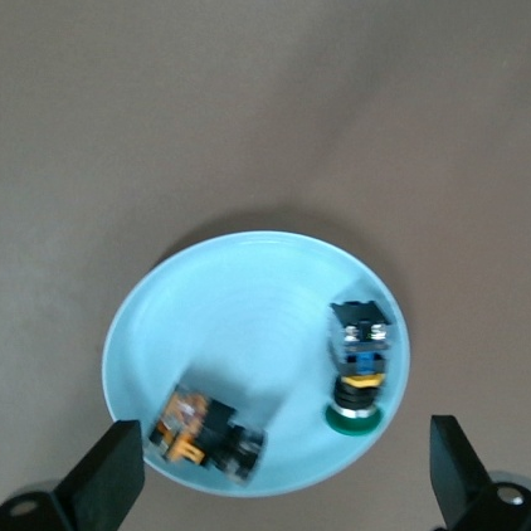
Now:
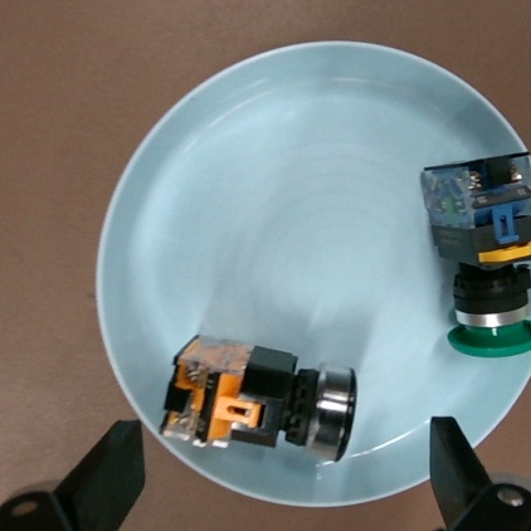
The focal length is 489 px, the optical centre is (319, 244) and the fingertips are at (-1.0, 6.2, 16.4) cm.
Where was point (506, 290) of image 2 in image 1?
[359, 398]
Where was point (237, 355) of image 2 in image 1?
[198, 411]
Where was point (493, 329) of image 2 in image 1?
[348, 418]
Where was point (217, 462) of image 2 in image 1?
[172, 469]
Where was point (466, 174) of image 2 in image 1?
[346, 329]
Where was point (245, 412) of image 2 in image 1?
[195, 454]
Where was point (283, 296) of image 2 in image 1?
[234, 373]
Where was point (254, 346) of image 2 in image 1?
[211, 400]
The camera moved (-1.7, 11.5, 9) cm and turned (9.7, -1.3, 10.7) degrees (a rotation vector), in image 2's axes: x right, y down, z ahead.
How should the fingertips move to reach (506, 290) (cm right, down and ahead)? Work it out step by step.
Same point in image 1: (359, 398)
Lens distortion: small
With the camera's turn undone = (359, 398) rotated by (-9.7, 1.3, -10.7) degrees = (411, 483)
Disparity in y = 483 − 290 = 193 px
Pixels from centre = 483 − 244 = 239 px
Depth = (focal length × move down − pixels from centre × move ahead) / disparity = (489 × 11.5 − 239 × 9) / 193 = (5623.5 − 2151) / 193 = 3472.5 / 193 = 18.0 cm
Right of the camera = (x − centre x) × depth / focal length = (506 − 319) × 18.0 / 489 = 6.9 cm
Down from the camera = (y − centre y) × depth / focal length = (290 − 244) × 18.0 / 489 = 1.7 cm
Offset = (right, down, depth) − fingertips = (6.9, 1.7, 18.0) − (-1.0, 6.2, 16.4) = (7.9, -4.5, 1.6) cm
Between the fingers? no
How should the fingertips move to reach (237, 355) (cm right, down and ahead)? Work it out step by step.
Same point in image 1: (198, 411)
Lens distortion: small
With the camera's turn undone = (198, 411) rotated by (-9.7, 1.3, -10.7) degrees = (244, 529)
Disparity in y = 529 − 355 = 174 px
Pixels from centre = 529 − 244 = 285 px
Depth = (focal length × move down − pixels from centre × move ahead) / disparity = (489 × 11.5 − 285 × 9) / 174 = (5623.5 − 2565) / 174 = 3058.5 / 174 = 17.6 cm
Right of the camera = (x − centre x) × depth / focal length = (237 − 319) × 17.6 / 489 = -3.0 cm
Down from the camera = (y − centre y) × depth / focal length = (355 − 244) × 17.6 / 489 = 4.0 cm
Offset = (right, down, depth) − fingertips = (-3.0, 4.0, 17.6) − (-1.0, 6.2, 16.4) = (-2.0, -2.2, 1.2) cm
Between the fingers? no
